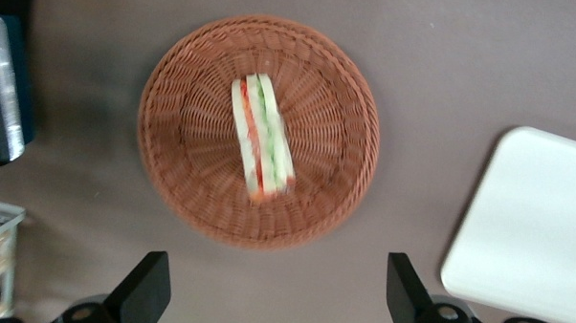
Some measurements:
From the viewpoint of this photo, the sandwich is 0.41 meters away.
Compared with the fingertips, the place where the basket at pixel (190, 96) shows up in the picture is higher.
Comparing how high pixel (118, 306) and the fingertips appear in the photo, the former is lower.
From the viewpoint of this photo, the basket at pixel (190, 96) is 0.48 meters away.
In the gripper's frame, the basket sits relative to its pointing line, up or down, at 0.05 meters up.
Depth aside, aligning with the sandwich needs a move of 0.04 meters left and 0.00 meters up.
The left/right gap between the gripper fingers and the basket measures 0.14 meters left.
